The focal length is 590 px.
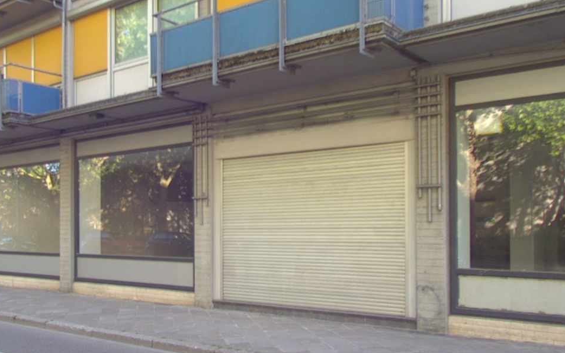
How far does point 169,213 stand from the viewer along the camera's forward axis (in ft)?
68.6

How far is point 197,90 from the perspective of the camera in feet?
30.9

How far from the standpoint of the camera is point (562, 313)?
7.56 m

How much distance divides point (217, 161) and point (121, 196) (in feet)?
31.2

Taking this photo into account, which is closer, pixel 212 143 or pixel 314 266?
pixel 314 266

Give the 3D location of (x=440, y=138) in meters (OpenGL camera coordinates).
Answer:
(2.04, 0.48, -8.32)

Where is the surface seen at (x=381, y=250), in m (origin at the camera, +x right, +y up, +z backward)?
(1.39, -1.05, -8.80)

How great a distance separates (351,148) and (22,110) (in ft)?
23.2

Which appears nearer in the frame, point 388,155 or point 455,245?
point 455,245

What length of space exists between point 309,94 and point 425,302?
3.47 metres

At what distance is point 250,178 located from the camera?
10076 mm

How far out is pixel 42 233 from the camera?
16.2 metres

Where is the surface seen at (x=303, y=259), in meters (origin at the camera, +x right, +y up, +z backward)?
(0.32, -1.28, -9.41)

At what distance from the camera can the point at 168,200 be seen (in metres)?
20.9

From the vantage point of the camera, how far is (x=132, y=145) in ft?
38.2

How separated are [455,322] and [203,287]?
4.24 m

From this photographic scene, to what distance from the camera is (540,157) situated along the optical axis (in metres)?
13.0

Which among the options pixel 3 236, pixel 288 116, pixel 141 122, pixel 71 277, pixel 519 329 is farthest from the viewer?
pixel 3 236

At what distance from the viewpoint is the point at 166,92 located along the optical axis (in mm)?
9389

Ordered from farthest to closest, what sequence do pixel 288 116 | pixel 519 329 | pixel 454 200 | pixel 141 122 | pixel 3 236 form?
pixel 3 236 → pixel 141 122 → pixel 288 116 → pixel 454 200 → pixel 519 329

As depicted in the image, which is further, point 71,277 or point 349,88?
point 71,277

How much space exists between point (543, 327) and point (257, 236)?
4254 millimetres

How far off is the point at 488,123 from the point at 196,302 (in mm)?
5439
